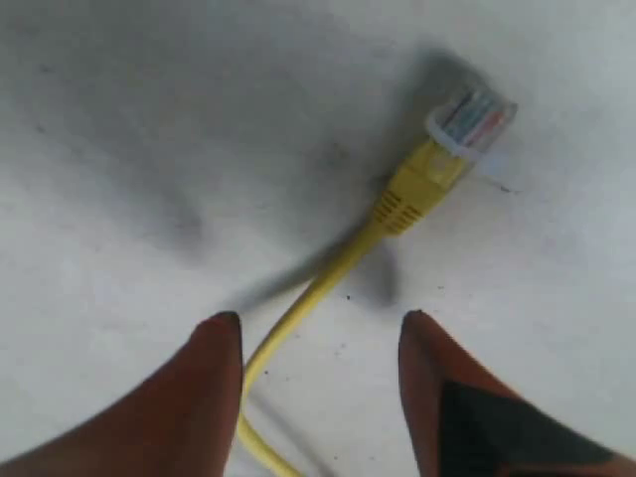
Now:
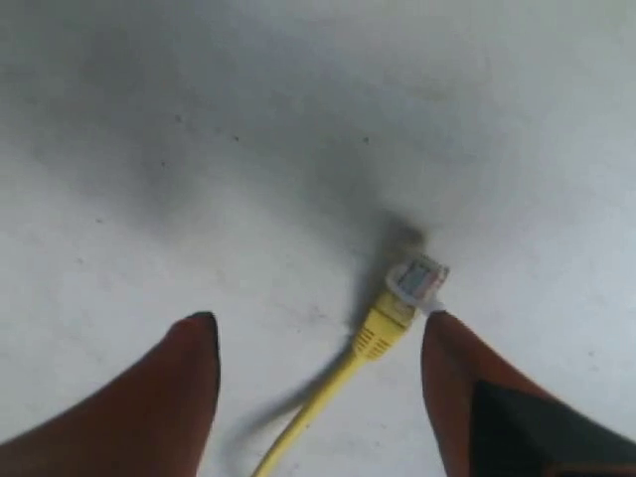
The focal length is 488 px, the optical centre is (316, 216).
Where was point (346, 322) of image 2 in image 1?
[373, 168]
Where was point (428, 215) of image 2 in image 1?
out of view
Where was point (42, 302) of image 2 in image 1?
[17, 196]
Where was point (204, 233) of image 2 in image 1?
[170, 71]
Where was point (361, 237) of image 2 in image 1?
[378, 35]
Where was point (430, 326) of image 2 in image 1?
on the gripper
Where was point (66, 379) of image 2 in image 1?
[69, 282]
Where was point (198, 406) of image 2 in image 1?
on the gripper
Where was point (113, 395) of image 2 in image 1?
on the gripper
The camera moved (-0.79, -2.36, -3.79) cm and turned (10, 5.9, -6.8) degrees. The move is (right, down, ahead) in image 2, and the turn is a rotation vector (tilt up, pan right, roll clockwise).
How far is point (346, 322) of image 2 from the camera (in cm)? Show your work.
In image 1: (373, 168)
Lens distortion: small
Corrected for the turn = (373, 168) rotated by (-10, -5.9, 6.8) degrees = (323, 257)
Shift in y = 257 - 322 = -65 px
Pixels from centre = 257 - 216 = 41 px
Depth = (focal length * move down - pixels from centre * move ahead) / shift = (488 * (-2.36) - 41 * (-3.79)) / (-65) = (-1151.68 - (-155.39)) / (-65) = -996.29 / (-65) = 15.3 cm
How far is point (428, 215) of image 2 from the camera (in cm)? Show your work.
In image 1: out of view, so can't triangulate
Estimated depth ≈ 13.5 cm
